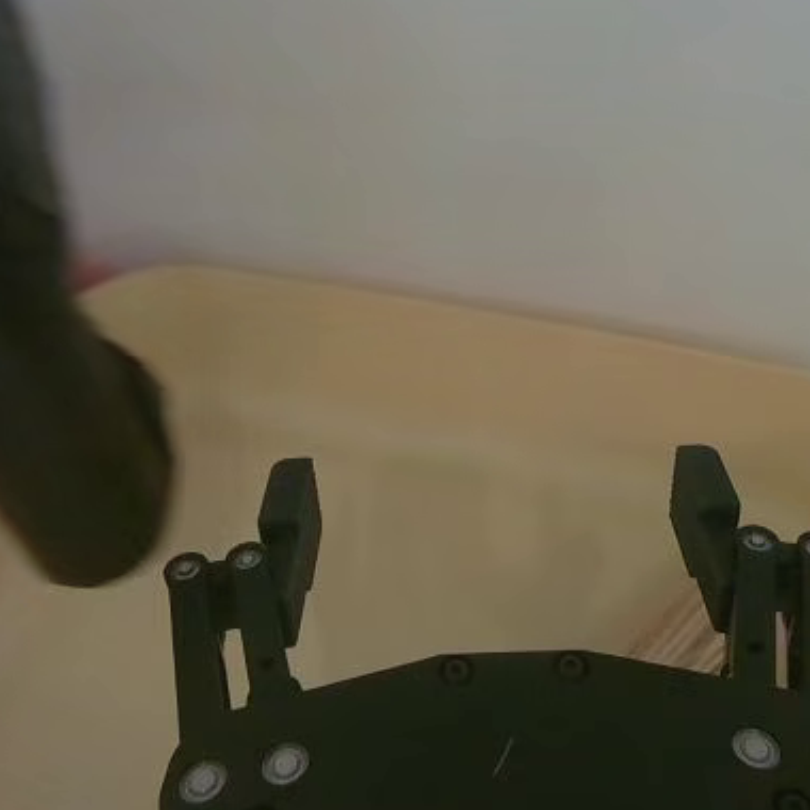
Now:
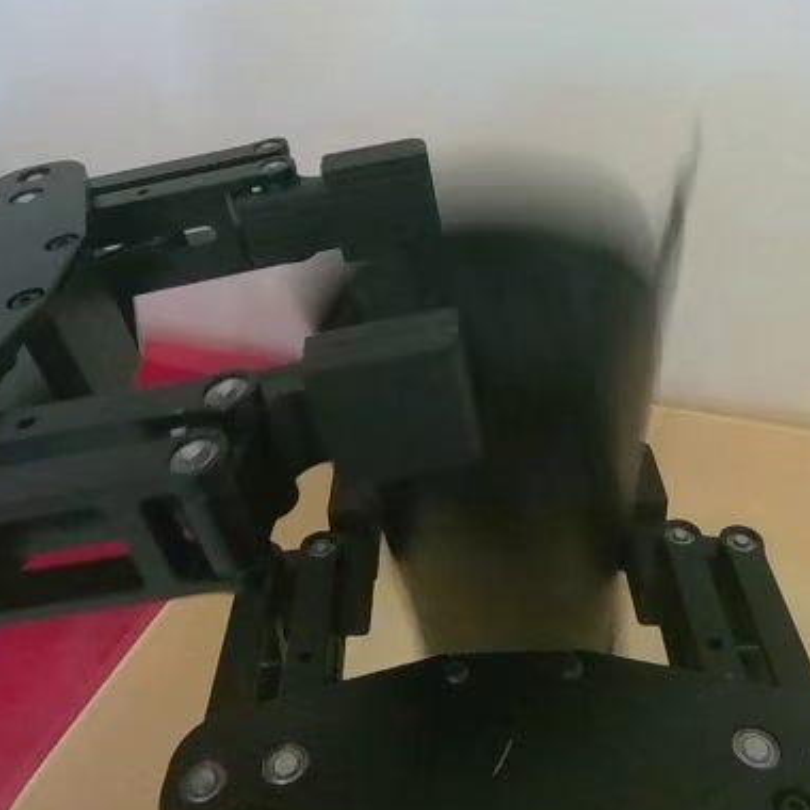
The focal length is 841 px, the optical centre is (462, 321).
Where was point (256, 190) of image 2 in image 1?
moved
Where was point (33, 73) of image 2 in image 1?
out of view
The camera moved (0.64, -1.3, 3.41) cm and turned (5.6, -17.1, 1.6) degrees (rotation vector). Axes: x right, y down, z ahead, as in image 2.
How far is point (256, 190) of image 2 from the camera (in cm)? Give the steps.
Match in image 1: it moved, so can't triangulate
Estimated depth ≈ 13.1 cm
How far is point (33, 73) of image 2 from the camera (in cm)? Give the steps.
Match in image 1: out of view, so can't triangulate
Estimated depth ≈ 38.7 cm
